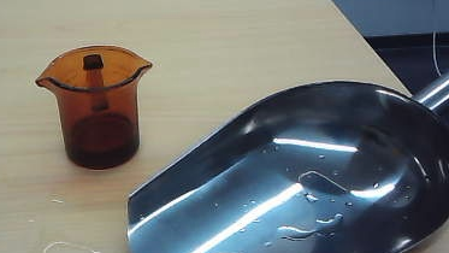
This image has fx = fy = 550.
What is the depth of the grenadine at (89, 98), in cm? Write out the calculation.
True size ≈ 7.9 cm
Endpoints: (78, 165), (98, 46)
Apparent size = √((98 − 78)² + (165 − 46)²) = 121 px
Depth = focal length × true size ÷ apparent size = 550 × 7.9 ÷ 121 = 35.9 cm
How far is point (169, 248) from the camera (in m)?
0.277
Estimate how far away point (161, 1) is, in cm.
58.1
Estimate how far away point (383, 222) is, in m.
0.278
